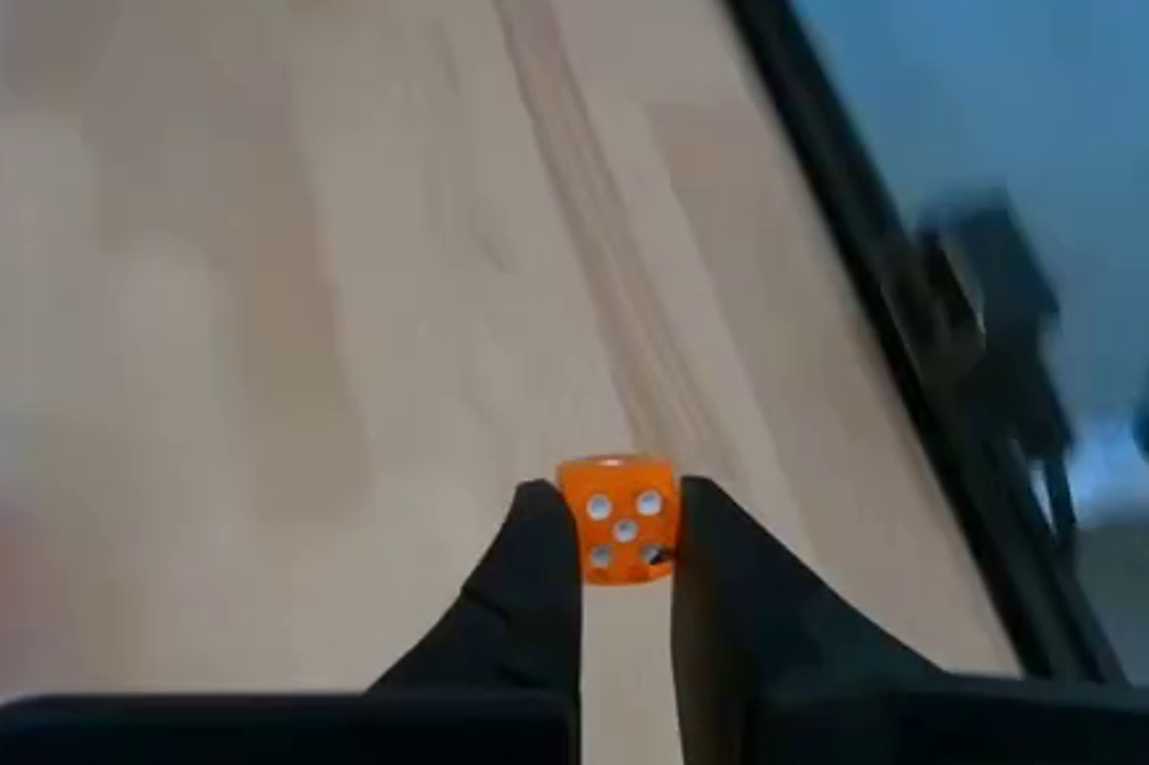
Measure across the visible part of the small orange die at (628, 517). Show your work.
True size ≈ 1.1 cm
Edges: (579, 524), (678, 512)
Size in pixels = √((678 - 579)² + (524 - 512)²) = 100 px
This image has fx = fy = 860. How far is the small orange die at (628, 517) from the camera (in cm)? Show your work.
Depth = focal length · true size / size in pixels = 860 · 1.1 / 100 = 9.5 cm
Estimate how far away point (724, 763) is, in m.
0.06
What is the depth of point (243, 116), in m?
0.36
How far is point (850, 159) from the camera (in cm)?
32.8
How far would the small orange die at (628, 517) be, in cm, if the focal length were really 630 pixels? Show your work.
Depth = focal length · true size / size in pixels = 630 · 1.1 / 100 = 6.9 cm
